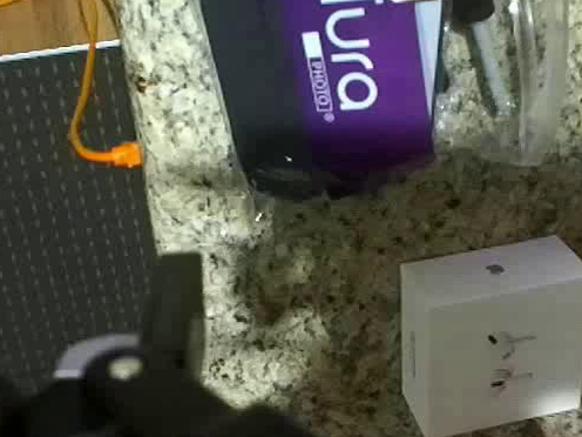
1. How far does the spot at pixel column 537, row 103 lie from the point of view of this shot?
A) 0.81 m
B) 0.41 m
B
2. Say which is more distant from the camera: the spot at pixel column 542, row 145 or the spot at pixel column 357, row 395.
A) the spot at pixel column 542, row 145
B) the spot at pixel column 357, row 395
B
3. What is the distance between the camera and the spot at pixel column 230, row 247?
A) 1.81 m
B) 0.24 m
C) 0.47 m
D) 0.93 m
C
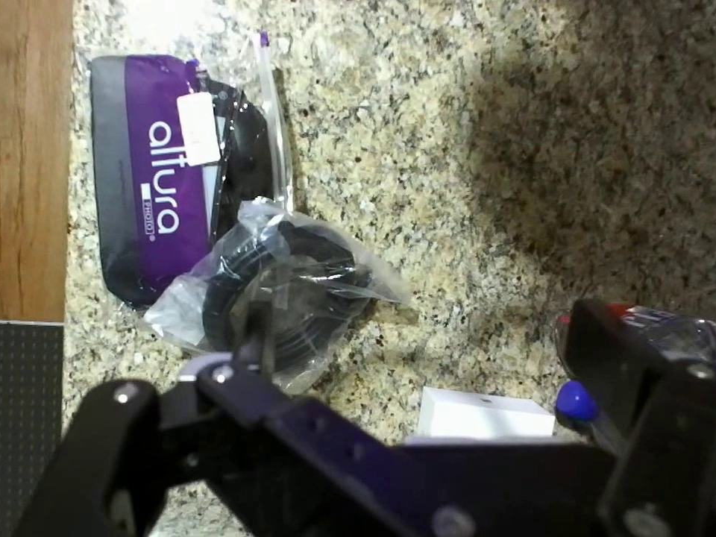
4. How far does the spot at pixel column 509, row 195 lie from the point of view of this shot?
A) 1.01 m
B) 0.11 m
C) 0.24 m
D) 0.49 m
D
5. Say which is more distant from the camera: the spot at pixel column 206, row 286 or the spot at pixel column 711, row 244.
A) the spot at pixel column 206, row 286
B) the spot at pixel column 711, row 244
B
6. What is the distance between the camera and the spot at pixel column 89, row 44?
A) 0.44 m
B) 0.68 m
A
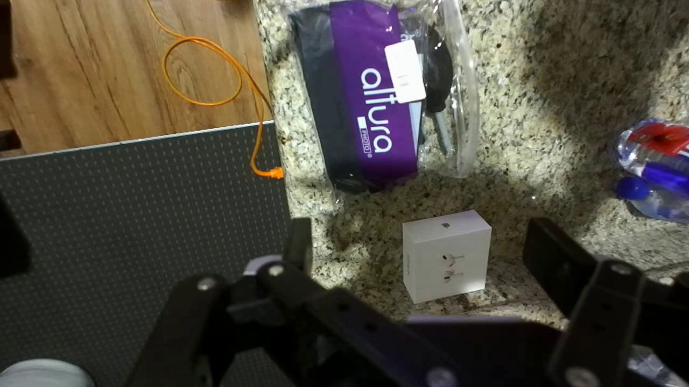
7. How far does the spot at pixel column 36, row 169 lie from the point of view of this shot?
A) 1.92 m
B) 0.73 m
C) 1.18 m
D) 0.45 m
C
8. Say which is more distant from the camera: the spot at pixel column 295, row 74 or the spot at pixel column 49, row 208.
A) the spot at pixel column 49, row 208
B) the spot at pixel column 295, row 74
A
9. What is the distance between the camera and the spot at pixel column 309, row 51?
A) 0.35 m
B) 0.57 m
A
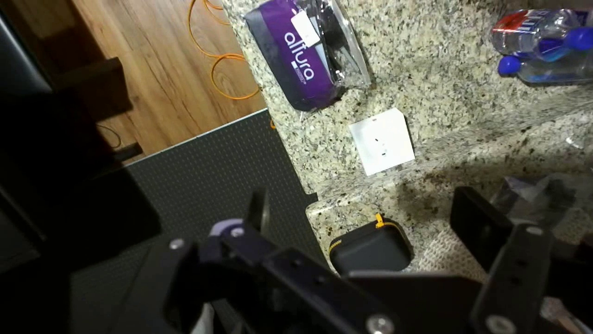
10. How far does the spot at pixel column 107, row 144 lie from the point of view of this shot?
A) 2.66 m
B) 1.56 m
C) 0.91 m
B
11. Say which is more distant from the camera: the spot at pixel column 213, row 221 or the spot at pixel column 431, row 71.
A) the spot at pixel column 213, row 221
B) the spot at pixel column 431, row 71
A
12. What is the distance between the camera and the spot at pixel column 302, row 47?
A) 2.42 m
B) 1.16 m
C) 5.08 m
D) 0.55 m
D
